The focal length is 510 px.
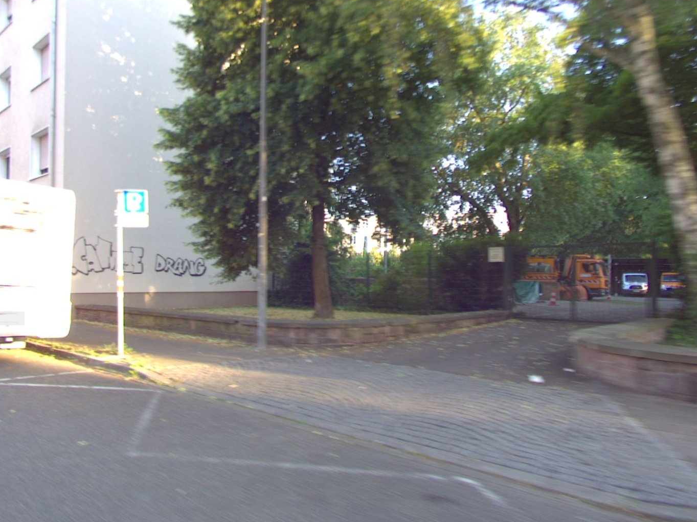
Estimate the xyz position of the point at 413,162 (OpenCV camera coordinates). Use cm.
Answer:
(160, -235, 1265)

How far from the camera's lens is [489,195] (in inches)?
1244

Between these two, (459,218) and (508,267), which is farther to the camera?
(459,218)

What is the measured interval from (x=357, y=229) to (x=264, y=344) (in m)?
7.17

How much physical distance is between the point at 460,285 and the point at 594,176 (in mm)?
16028

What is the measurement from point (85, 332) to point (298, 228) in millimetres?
6552

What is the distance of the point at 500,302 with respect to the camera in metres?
15.7

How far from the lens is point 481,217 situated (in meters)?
30.0

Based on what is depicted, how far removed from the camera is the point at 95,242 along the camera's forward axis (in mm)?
16249

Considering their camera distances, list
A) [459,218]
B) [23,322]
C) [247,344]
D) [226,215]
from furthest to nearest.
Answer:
[459,218]
[226,215]
[247,344]
[23,322]

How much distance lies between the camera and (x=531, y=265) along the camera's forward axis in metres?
16.5

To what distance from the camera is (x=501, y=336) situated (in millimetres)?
11070

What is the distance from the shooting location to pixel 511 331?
12105mm

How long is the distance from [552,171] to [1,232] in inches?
1074

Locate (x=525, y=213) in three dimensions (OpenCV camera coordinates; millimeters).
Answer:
(10649, -2813, 31356)

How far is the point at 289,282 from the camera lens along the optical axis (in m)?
21.1

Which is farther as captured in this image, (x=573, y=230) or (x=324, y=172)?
(x=573, y=230)

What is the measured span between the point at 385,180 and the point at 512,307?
6.09m

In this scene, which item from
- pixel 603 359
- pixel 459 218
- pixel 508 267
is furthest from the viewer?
pixel 459 218

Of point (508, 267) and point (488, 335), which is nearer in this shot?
point (488, 335)

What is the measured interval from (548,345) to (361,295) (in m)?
11.3

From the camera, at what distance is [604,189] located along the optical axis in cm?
3378

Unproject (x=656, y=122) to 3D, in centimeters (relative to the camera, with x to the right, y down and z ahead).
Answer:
(402, -176, 689)
